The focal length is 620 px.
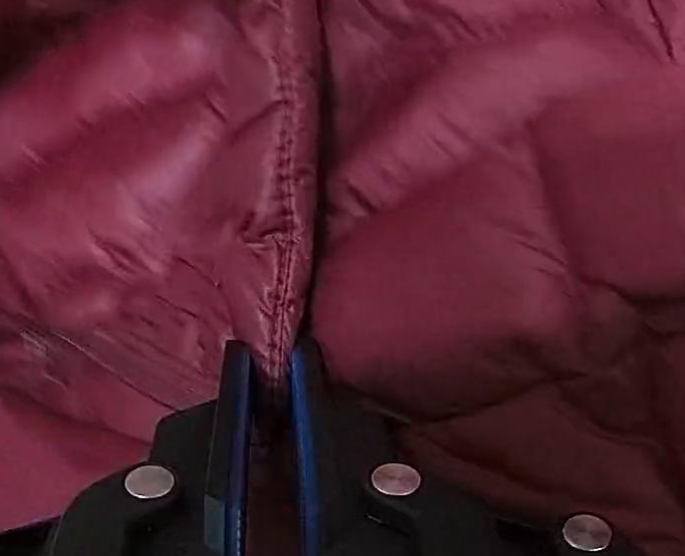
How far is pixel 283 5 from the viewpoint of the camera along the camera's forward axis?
12.7cm

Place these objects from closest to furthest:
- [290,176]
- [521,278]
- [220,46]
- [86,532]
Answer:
1. [86,532]
2. [521,278]
3. [290,176]
4. [220,46]

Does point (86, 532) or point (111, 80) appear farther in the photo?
point (111, 80)

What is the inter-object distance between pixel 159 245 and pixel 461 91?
0.086m

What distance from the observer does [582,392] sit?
4.34 inches

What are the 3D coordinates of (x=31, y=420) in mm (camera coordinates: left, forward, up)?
(95, 172, -47)

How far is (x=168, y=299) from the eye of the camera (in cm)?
15.4

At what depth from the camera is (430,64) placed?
0.128 m

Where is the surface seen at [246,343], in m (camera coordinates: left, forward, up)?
(0.020, 0.127, -0.014)

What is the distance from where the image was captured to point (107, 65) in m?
0.185

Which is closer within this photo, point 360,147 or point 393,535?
point 393,535

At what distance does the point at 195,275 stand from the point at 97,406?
0.164 ft

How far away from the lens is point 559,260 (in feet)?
0.352

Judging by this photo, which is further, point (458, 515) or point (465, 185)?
point (465, 185)

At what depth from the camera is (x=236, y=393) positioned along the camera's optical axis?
106mm

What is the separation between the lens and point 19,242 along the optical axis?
19.2 cm

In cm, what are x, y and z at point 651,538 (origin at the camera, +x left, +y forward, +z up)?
(-5.8, 9.7, -4.9)

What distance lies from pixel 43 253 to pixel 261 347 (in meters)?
0.102

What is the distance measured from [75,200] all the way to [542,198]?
0.456ft

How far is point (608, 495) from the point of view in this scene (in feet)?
0.339

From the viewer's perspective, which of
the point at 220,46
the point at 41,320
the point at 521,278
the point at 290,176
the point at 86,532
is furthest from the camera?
the point at 41,320

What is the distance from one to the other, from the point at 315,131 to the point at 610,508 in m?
0.098
